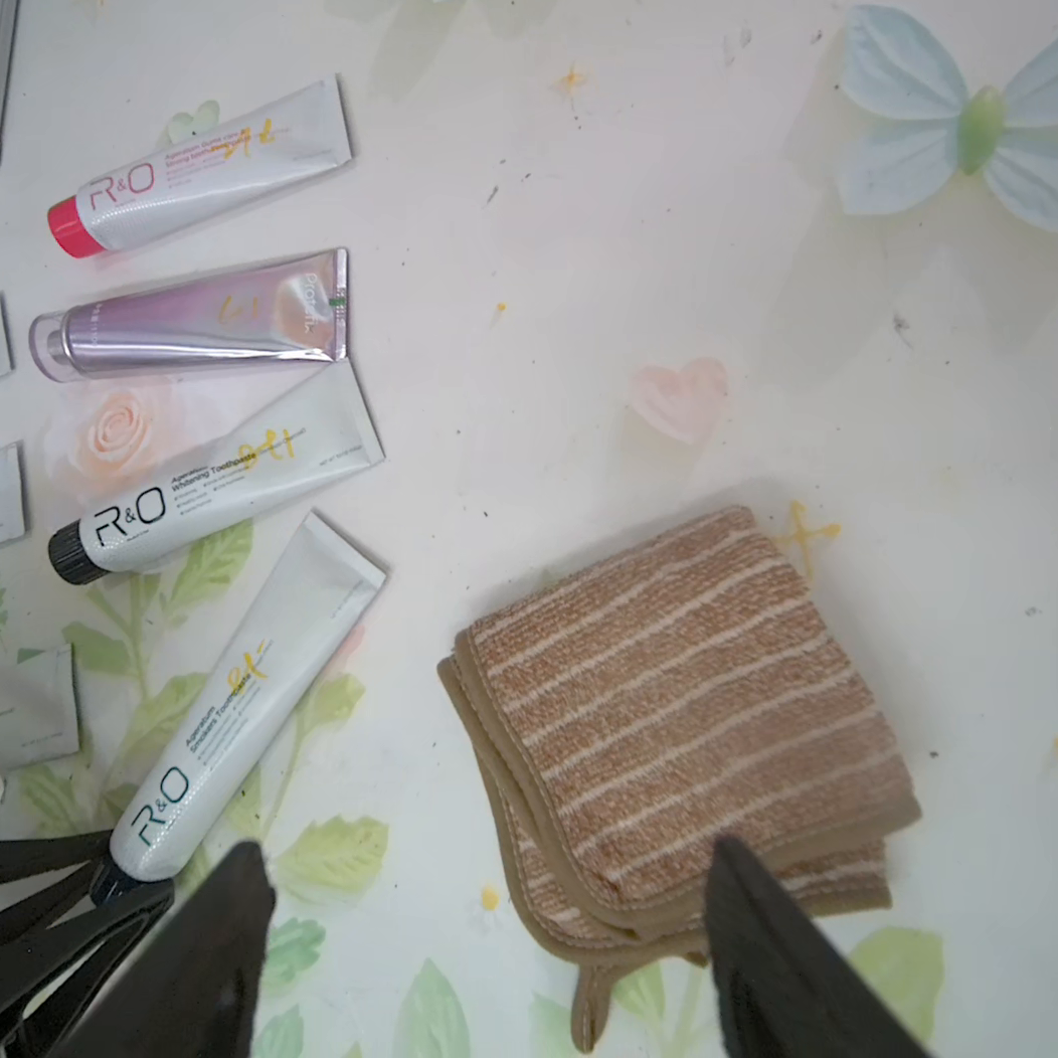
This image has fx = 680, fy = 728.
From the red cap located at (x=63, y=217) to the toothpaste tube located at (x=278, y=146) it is 12.4 centimeters.
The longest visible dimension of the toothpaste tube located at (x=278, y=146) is 16.9 centimeters.
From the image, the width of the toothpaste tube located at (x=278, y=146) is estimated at 3.9 centimeters.
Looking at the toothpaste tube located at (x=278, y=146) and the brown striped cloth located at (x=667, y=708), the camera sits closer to the brown striped cloth.
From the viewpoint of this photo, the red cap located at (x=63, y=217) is 36.1 centimeters away.
